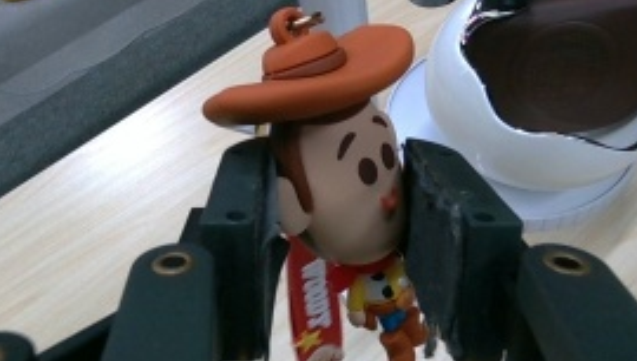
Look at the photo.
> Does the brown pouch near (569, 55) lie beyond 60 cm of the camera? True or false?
False
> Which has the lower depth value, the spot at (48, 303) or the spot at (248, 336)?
spot at (248, 336)
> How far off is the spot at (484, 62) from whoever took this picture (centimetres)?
29.2
